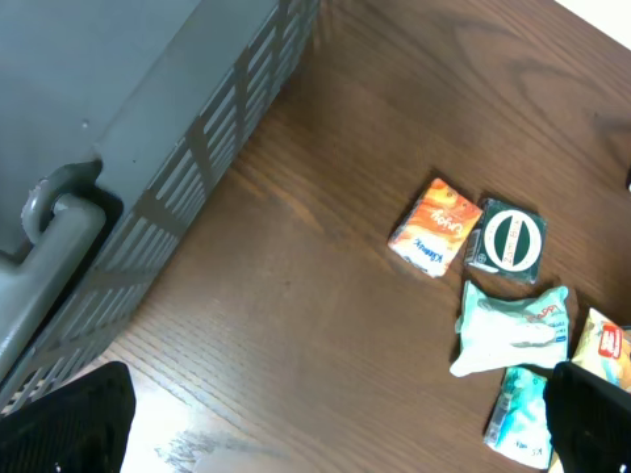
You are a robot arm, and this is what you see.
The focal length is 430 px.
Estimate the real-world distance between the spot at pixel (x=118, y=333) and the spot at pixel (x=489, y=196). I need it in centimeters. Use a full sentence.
The real-world distance between the spot at pixel (x=118, y=333) and the spot at pixel (x=489, y=196) is approximately 35.2 centimeters.
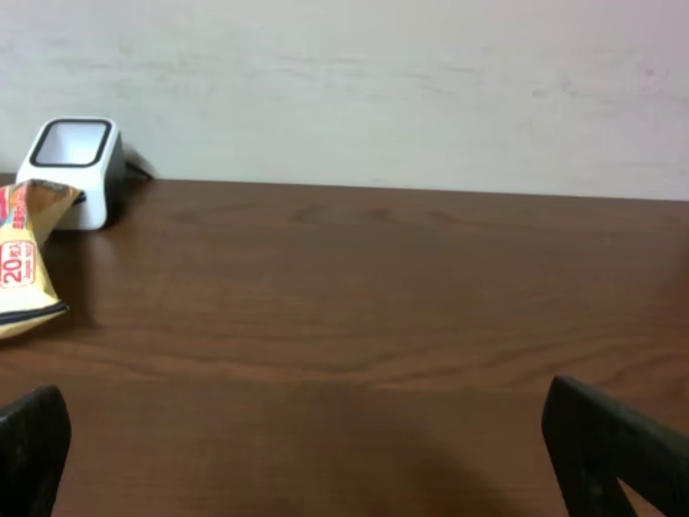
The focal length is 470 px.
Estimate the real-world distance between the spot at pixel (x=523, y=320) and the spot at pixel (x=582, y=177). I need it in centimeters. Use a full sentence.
The real-world distance between the spot at pixel (x=523, y=320) and the spot at pixel (x=582, y=177) is approximately 32.6 centimeters.
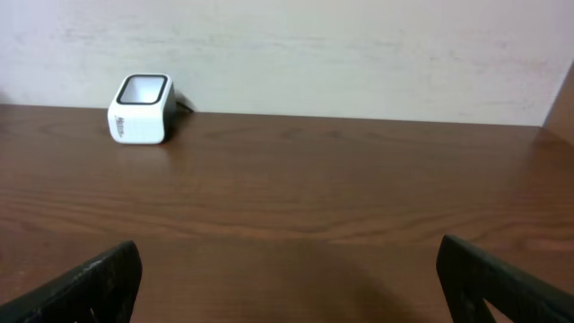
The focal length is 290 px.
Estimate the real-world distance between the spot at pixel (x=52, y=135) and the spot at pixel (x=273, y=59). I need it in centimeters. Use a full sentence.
The real-world distance between the spot at pixel (x=52, y=135) and the spot at pixel (x=273, y=59) is approximately 41.9 centimeters.
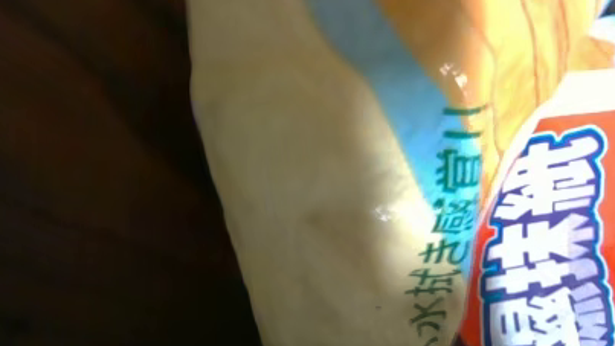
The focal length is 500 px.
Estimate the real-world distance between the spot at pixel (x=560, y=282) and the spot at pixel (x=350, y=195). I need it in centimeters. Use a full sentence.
The real-world distance between the spot at pixel (x=560, y=282) and the spot at pixel (x=350, y=195) is approximately 4.4 centimeters.
